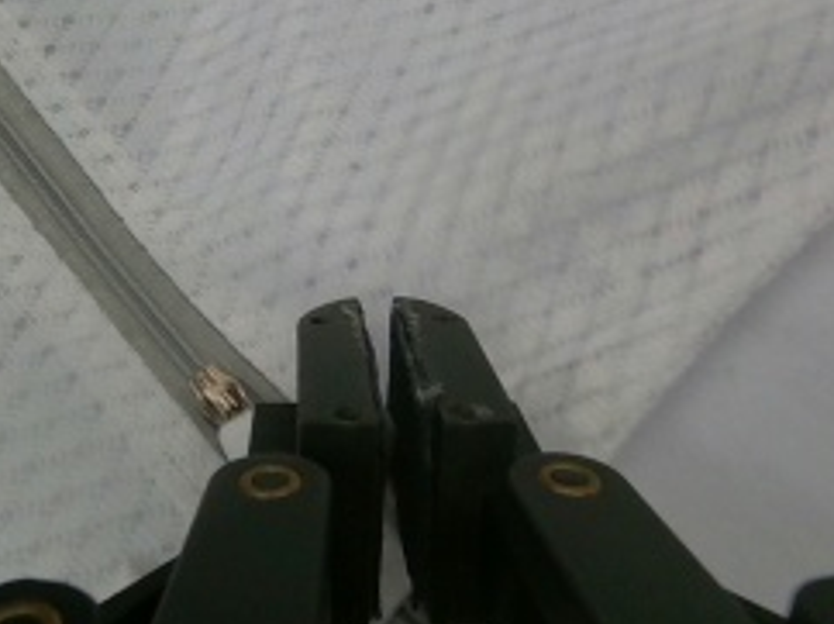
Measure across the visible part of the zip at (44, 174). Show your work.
Physical size ≈ 1.3 cm
Opposite edges: (14, 200), (70, 154)
Size in the image = sqrt((70 - 14)^2 + (200 - 154)^2) = 72 px
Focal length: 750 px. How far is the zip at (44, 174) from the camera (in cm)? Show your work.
Depth = focal length * physical size / size in the image = 750 * 1.3 / 72 = 13.5 cm
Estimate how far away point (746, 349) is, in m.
0.105
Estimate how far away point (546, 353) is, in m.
0.100
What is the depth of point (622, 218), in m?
0.106
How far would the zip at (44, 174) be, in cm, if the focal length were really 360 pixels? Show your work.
Depth = focal length * physical size / size in the image = 360 * 1.3 / 72 = 6.5 cm
